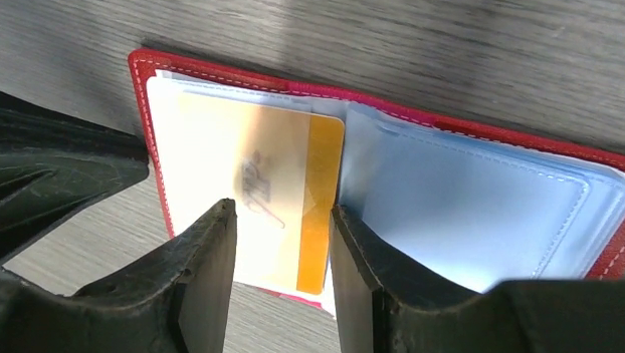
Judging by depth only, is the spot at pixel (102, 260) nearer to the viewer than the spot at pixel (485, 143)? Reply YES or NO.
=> NO
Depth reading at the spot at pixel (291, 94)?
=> 13.2 centimetres
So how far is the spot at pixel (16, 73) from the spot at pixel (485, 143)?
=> 19.0 centimetres
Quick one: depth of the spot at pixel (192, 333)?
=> 8.0 centimetres
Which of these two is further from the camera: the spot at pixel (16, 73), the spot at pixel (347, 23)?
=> The spot at pixel (16, 73)
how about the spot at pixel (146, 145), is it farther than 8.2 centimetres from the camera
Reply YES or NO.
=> YES
